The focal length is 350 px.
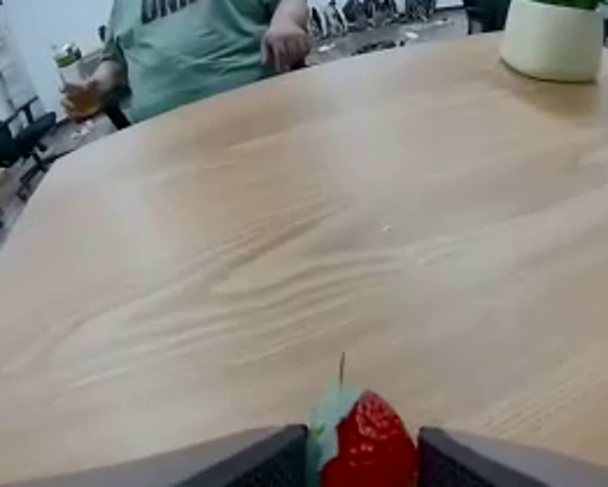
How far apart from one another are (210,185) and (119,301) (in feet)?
0.381

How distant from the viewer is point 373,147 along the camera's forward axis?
0.870 ft

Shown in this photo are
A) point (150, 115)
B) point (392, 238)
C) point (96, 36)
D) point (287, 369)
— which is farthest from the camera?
point (96, 36)

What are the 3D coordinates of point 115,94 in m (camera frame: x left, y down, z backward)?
(0.584, -0.452, -1.000)

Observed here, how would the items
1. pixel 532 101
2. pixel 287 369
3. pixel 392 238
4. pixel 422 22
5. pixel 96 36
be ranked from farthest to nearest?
1. pixel 422 22
2. pixel 96 36
3. pixel 532 101
4. pixel 392 238
5. pixel 287 369

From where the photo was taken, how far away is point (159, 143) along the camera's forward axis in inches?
15.05

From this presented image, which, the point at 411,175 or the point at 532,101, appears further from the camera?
the point at 532,101

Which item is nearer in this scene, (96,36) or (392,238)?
(392,238)

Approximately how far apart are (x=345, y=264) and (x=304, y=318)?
0.124 feet

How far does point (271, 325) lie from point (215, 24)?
98.0 cm

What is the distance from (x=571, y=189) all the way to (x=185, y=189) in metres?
0.282

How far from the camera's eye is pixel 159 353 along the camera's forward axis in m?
0.166

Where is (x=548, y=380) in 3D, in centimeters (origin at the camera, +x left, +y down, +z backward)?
(-9.2, 5.3, -10.8)

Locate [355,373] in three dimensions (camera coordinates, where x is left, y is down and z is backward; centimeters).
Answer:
(-2.0, 5.3, -13.4)

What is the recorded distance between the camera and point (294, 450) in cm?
9.9

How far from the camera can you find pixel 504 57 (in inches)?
13.73

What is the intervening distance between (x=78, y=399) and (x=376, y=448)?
0.149 m

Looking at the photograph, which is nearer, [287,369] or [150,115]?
[287,369]

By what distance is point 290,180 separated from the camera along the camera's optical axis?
10.03 inches

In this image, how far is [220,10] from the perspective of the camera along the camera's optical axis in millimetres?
872

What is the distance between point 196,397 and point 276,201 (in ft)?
0.449

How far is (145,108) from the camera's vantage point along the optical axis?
0.929 m

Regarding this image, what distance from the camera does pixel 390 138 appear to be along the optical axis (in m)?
0.272
